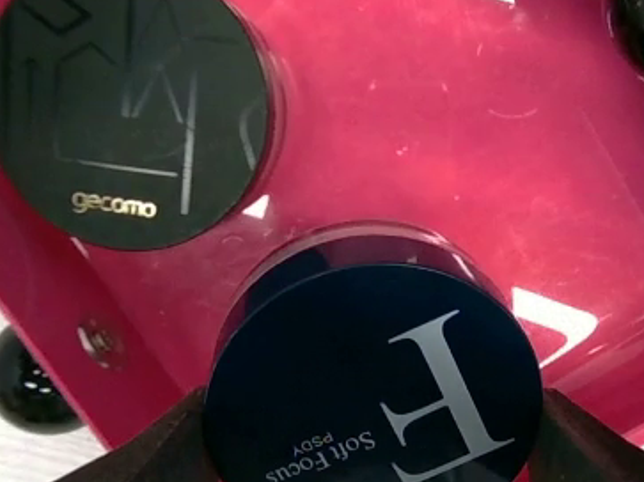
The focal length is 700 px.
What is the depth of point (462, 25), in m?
0.171
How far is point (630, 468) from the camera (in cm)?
9.6
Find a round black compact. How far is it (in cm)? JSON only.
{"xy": [128, 98], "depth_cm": 14.7}
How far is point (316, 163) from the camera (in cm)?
17.8
